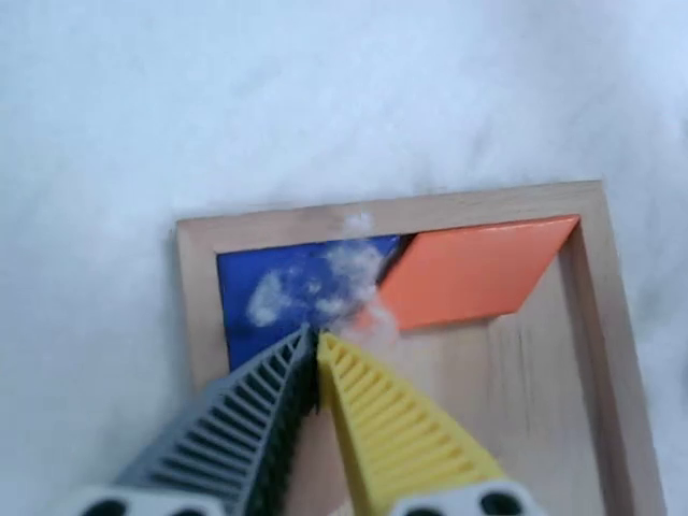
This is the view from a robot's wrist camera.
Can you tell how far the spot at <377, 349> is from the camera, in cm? The spot at <377, 349> sits 12.1 cm from the camera.
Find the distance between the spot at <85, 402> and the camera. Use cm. The spot at <85, 402> has a depth from the camera of 11.5 cm.
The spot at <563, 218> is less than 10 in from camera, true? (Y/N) Y
